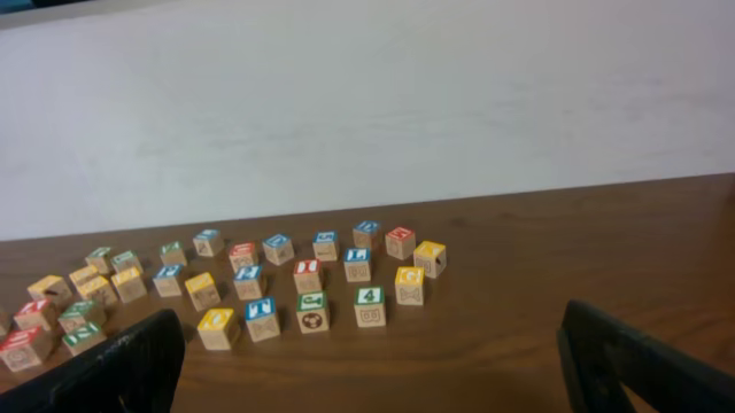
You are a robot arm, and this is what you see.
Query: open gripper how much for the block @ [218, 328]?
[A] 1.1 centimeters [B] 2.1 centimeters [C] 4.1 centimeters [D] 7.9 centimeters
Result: C
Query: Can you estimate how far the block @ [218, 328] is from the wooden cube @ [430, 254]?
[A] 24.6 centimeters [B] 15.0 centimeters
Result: A
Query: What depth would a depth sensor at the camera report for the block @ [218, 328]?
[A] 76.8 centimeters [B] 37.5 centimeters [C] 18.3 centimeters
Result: B
